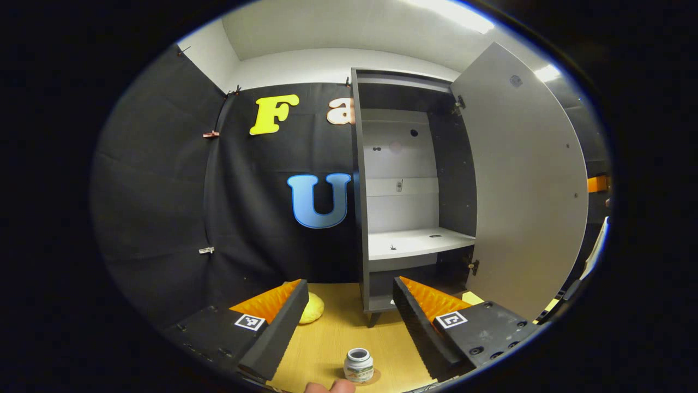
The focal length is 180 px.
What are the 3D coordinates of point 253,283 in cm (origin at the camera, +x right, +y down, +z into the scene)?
(-55.7, 57.0, 80.9)

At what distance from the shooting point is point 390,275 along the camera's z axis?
634 mm

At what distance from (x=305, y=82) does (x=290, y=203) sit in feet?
3.073

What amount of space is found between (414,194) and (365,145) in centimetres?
31.2

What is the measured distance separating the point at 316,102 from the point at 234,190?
2.463 feet

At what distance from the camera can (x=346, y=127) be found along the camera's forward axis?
91.3 cm

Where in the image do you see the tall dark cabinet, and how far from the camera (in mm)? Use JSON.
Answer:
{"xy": [406, 191], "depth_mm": 701}

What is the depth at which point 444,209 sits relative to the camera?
2.139 ft

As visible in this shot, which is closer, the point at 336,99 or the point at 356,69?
the point at 356,69

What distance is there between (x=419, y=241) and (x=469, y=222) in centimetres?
19.1

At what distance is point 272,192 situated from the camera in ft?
2.747

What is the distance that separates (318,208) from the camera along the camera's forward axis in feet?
2.838

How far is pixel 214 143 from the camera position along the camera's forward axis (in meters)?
0.756

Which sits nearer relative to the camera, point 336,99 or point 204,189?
point 204,189

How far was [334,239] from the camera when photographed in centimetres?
87.0

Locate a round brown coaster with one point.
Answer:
(376, 376)

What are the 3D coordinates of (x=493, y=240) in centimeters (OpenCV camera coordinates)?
(39.9, 13.2, 34.1)

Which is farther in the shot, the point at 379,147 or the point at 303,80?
the point at 303,80

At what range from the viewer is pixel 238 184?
800 millimetres
